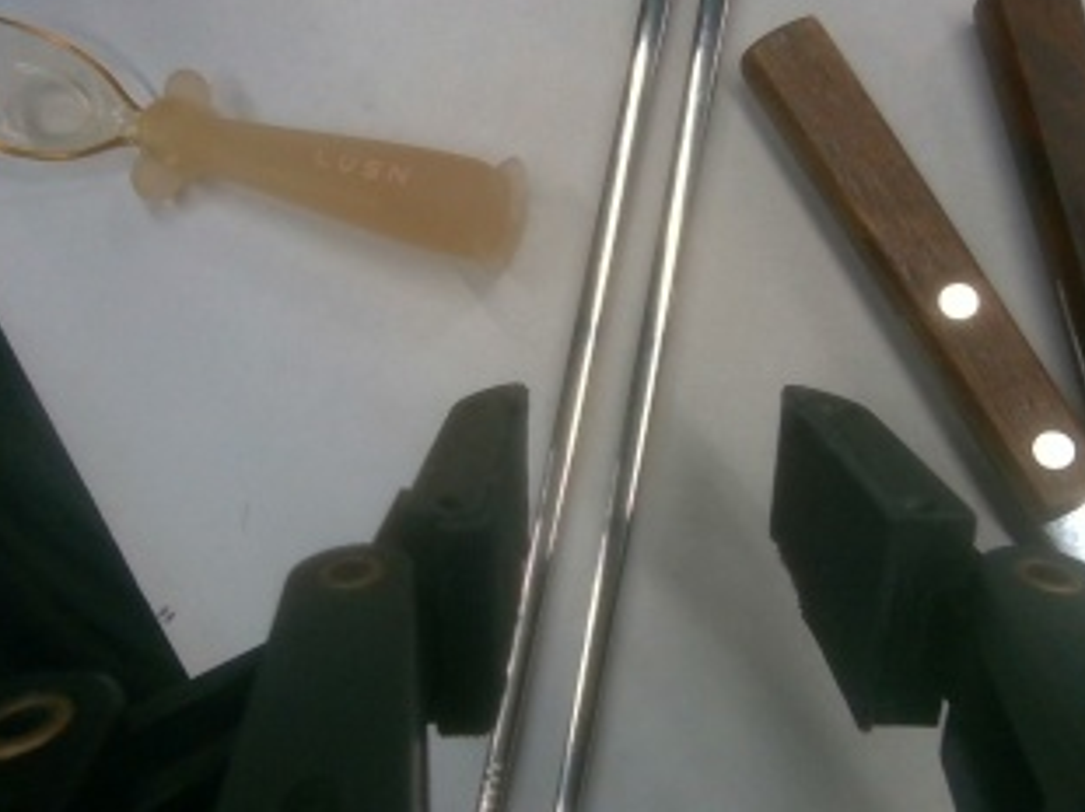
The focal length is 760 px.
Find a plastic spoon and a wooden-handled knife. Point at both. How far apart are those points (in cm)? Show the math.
Plastic spoon: at (19, 92), depth ~ 16.4 cm
Wooden-handled knife: at (799, 71), depth ~ 13.7 cm
Offset across the image ~ 16.2 cm
Depth offset = 16.4 - 13.7 = 2.7 cm
Distance = sqrt(offset across the image**2 + depth offset**2) = sqrt(16.2**2 + 2.7**2) = 16.4 cm
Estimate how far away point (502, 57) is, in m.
0.156
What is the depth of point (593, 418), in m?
0.138
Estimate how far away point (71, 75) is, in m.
0.164
